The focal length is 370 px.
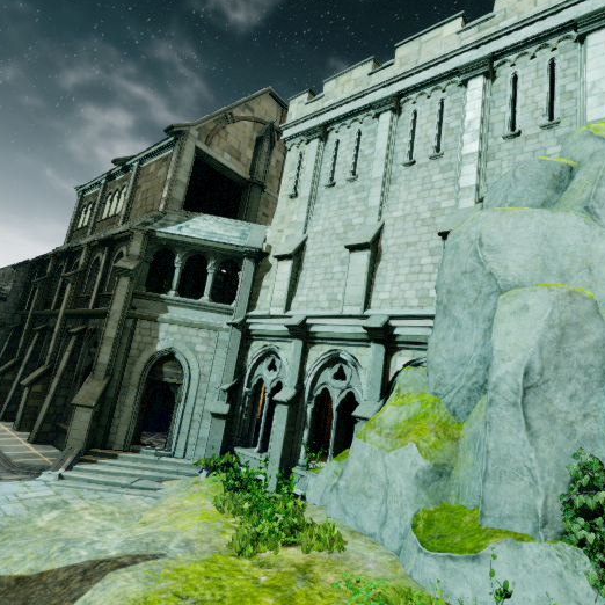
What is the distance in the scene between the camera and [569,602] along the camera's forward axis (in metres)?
4.94

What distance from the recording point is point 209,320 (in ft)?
50.9

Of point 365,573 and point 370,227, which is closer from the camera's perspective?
point 365,573

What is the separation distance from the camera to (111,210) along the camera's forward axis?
74.9 ft

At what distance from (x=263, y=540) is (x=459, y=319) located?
629 cm

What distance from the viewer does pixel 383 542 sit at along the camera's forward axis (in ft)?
24.8

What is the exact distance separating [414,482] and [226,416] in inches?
328

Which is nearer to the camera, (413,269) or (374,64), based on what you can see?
(413,269)

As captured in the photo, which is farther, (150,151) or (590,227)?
(150,151)

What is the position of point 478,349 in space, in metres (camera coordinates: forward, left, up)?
(7.76, -3.80, -1.02)

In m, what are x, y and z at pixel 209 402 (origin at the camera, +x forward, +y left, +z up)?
(14.64, 3.60, -3.93)

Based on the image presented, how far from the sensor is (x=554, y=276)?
7072 millimetres

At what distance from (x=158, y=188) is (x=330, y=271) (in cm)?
1081

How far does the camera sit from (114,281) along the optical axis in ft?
55.0

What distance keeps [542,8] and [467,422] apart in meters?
11.9

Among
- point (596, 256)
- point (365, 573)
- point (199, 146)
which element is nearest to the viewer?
point (365, 573)

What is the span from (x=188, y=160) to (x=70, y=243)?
37.2 ft

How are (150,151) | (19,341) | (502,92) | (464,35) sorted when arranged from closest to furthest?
(502,92)
(464,35)
(150,151)
(19,341)

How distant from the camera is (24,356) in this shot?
64.3 feet

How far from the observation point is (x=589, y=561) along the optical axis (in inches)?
198

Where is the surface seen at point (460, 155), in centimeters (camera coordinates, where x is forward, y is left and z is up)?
(1126, -491, 452)

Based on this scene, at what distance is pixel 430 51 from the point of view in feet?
42.8

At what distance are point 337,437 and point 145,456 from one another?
7.20 metres
